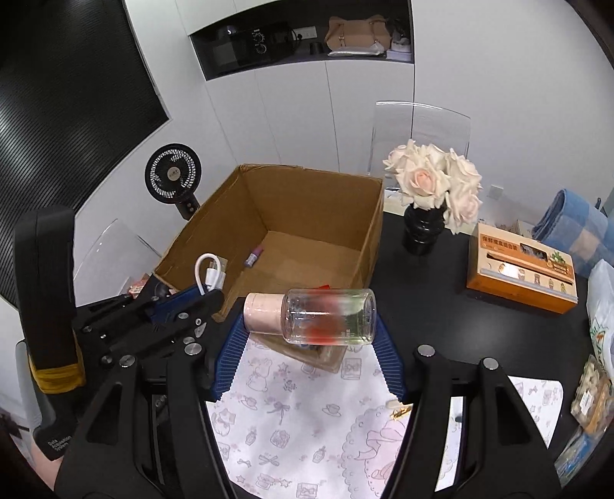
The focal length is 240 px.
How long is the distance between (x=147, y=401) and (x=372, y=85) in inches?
48.23

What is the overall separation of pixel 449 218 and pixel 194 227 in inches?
17.05

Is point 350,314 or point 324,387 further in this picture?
point 324,387

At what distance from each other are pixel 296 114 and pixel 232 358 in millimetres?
1372

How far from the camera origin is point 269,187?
18.28 inches

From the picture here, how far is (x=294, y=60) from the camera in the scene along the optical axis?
99.7cm

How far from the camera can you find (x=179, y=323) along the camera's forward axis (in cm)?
12.9

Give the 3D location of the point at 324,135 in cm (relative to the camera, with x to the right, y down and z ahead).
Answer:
(9.8, -61.7, 126.0)

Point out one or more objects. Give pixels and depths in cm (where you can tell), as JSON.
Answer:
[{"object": "black vase", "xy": [424, 230], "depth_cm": 43.7}, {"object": "pale pink cap", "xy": [263, 313], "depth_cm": 10.1}, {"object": "clear plastic bottle", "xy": [328, 317]}]

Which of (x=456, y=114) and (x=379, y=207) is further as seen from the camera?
(x=456, y=114)

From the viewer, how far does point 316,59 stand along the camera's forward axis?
93.5 centimetres

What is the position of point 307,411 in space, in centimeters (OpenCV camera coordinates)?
(0.0, 30.4, 34.8)

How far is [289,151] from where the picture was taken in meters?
1.468

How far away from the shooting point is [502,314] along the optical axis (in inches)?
14.42

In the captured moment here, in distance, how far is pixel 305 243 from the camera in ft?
1.830

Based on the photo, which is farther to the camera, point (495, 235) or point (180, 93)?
point (180, 93)

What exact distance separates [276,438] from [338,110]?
1.325 metres

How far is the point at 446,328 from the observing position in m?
0.388
